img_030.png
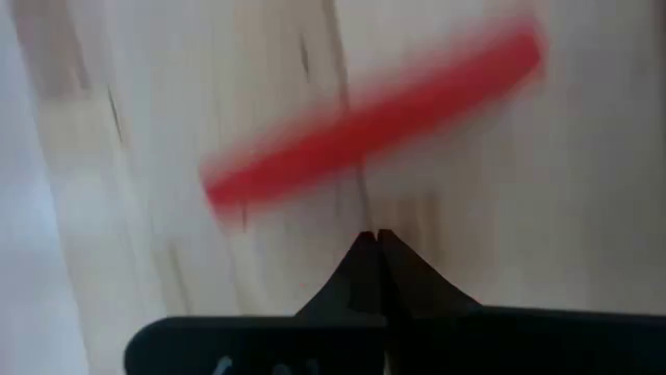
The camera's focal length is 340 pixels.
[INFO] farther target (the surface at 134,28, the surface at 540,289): surface at 134,28
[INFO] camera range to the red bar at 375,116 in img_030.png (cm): 10.3
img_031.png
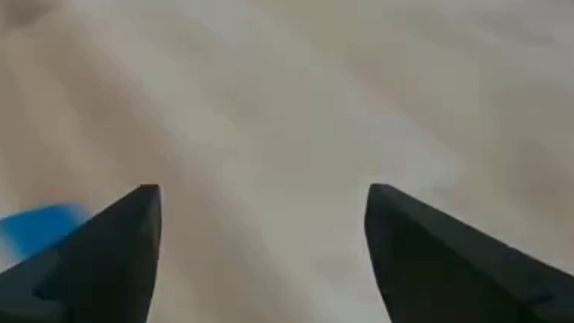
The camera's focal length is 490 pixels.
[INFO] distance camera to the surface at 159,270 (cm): 21.2
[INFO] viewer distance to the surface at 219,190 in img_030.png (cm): 11.7
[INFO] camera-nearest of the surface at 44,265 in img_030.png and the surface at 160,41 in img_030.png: surface at 160,41 in img_030.png
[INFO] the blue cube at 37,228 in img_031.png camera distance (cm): 22.1
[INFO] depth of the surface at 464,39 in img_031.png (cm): 26.5
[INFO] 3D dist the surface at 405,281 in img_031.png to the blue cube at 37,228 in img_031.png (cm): 19.0
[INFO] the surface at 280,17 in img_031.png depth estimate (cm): 27.8
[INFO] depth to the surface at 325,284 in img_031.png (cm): 20.8
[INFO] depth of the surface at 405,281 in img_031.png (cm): 9.2
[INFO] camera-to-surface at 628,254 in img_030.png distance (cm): 9.2
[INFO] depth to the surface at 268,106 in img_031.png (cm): 24.9
